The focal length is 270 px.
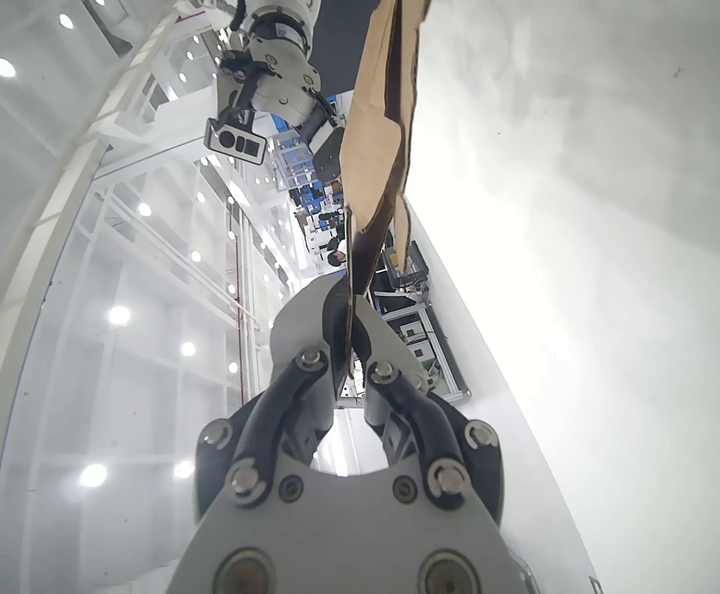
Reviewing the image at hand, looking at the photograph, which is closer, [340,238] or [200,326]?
[340,238]

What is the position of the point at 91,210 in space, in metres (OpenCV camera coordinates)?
(-4.423, -1.540, 4.291)

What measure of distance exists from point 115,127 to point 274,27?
230.98 inches

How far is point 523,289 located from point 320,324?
0.349 m

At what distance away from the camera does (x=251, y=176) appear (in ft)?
22.391

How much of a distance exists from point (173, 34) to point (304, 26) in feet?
25.798

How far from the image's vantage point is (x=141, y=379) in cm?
430.5

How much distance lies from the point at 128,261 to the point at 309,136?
5838mm

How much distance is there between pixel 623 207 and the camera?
7.51 inches

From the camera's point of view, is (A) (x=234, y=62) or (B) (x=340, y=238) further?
(B) (x=340, y=238)

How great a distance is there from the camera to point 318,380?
0.083 m

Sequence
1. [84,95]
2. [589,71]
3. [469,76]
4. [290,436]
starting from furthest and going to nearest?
[84,95]
[469,76]
[589,71]
[290,436]

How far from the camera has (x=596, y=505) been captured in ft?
1.012

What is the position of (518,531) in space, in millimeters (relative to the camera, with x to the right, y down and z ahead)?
(1579, 2176, 2359)

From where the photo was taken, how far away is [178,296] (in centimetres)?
524.3

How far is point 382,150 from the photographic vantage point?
0.094m

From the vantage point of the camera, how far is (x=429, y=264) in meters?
2.931

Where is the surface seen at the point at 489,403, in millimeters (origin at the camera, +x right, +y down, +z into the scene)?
(1234, 918, 2362)

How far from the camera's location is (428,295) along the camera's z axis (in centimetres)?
336.2

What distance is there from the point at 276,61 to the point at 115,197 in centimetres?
629.8

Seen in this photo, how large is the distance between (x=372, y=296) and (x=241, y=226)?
16.816ft

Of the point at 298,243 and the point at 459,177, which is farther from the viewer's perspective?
the point at 298,243

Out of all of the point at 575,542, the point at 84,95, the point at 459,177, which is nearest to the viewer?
the point at 459,177
